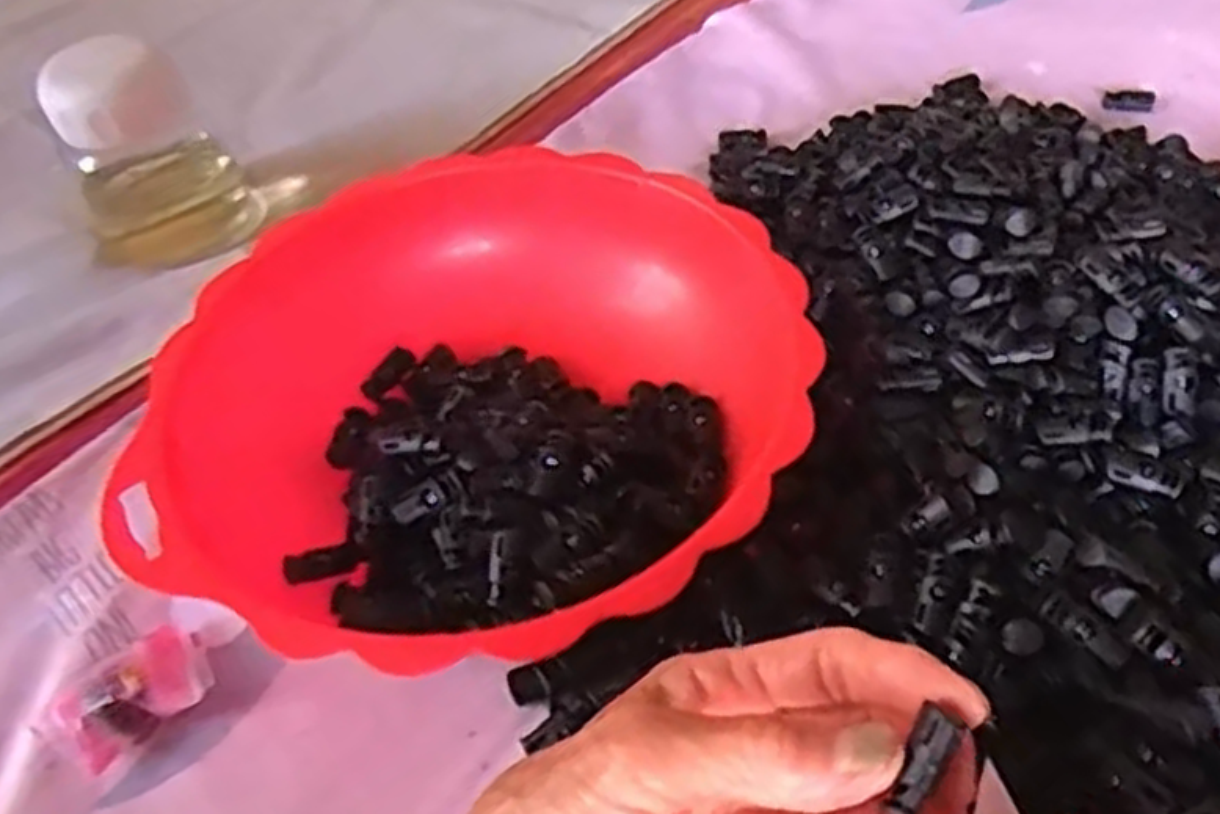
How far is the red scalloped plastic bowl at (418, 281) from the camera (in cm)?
42.2
